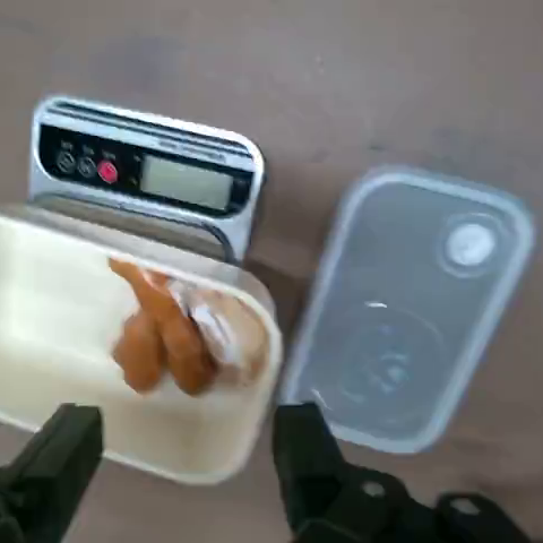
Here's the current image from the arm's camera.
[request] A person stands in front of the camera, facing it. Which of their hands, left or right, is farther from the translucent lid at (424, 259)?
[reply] right
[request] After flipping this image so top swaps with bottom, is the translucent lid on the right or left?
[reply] right
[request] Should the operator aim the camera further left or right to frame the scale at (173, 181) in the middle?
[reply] left
